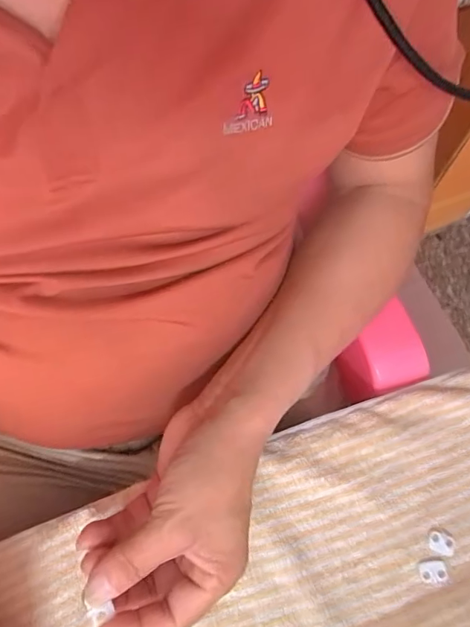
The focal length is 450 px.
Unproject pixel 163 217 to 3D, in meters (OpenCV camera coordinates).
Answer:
(-0.041, -0.056, 0.258)

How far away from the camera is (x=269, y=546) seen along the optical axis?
304 mm

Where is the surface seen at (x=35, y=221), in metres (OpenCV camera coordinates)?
(-0.106, -0.049, 0.238)

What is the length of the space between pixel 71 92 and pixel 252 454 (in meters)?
0.208

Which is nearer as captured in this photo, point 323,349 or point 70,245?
point 70,245

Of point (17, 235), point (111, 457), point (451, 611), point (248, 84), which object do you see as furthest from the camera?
point (111, 457)

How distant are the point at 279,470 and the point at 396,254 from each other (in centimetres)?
17.8

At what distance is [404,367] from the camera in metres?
0.369

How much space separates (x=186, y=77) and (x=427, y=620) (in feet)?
1.169

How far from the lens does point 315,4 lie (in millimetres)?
206

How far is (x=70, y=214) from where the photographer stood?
24.2 centimetres

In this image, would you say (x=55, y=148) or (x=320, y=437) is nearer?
(x=55, y=148)

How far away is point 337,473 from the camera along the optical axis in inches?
12.65

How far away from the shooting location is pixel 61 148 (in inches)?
8.58

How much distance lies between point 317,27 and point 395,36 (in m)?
0.043

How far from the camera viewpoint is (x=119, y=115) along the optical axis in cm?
21.3

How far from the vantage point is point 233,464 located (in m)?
0.251

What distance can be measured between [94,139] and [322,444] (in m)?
0.250

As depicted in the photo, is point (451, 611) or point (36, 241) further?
point (451, 611)

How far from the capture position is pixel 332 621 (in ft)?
0.956

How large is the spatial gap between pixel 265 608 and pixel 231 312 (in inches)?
7.74

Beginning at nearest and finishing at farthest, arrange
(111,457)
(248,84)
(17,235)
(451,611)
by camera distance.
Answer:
(248,84)
(17,235)
(451,611)
(111,457)

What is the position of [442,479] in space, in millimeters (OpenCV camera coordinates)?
(150, 120, 324)
